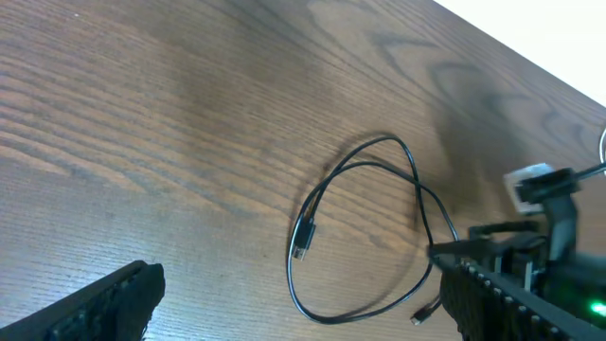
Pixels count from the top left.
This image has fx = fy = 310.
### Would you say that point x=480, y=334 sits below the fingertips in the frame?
Yep.

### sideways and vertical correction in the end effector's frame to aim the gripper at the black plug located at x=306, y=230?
0.001 m right / 0.131 m down.

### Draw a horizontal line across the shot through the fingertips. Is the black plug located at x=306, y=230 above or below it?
Above.

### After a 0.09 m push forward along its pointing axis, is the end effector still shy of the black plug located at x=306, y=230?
Yep.

